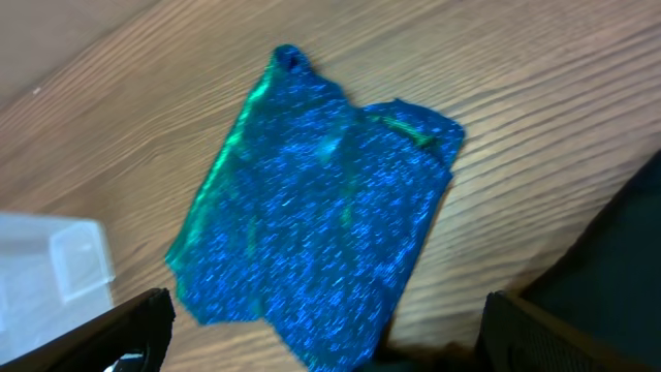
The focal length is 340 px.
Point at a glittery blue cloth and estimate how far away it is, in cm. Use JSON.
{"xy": [292, 254], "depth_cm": 28.5}
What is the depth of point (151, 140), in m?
0.36
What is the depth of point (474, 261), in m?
0.26
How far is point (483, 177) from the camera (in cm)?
26.2
